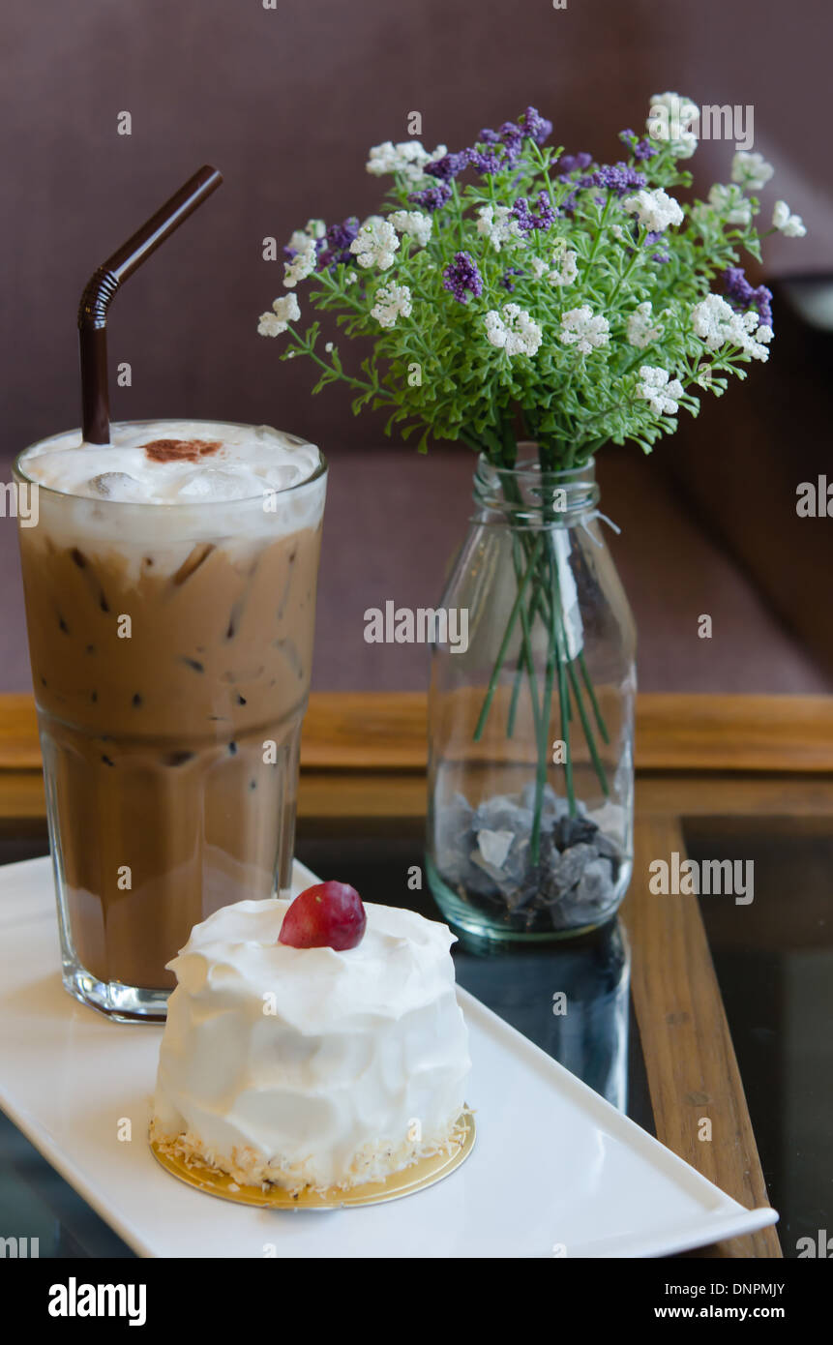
[INFO] the iced coffee glass located at 168,683 longest visible dimension: 159 mm
[INFO] the gold cake board located at 331,1195 longest visible dimension: 71 mm
[INFO] the glass bottle vase located at 532,712 longest visible dimension: 142 mm
[INFO] the flower bouquet located at 534,389 longest visible dimension: 226 mm
[INFO] the flower bouquet located at 534,389 physical width: 137 mm
[INFO] width of the brown bendy straw located at 110,285: 7 mm
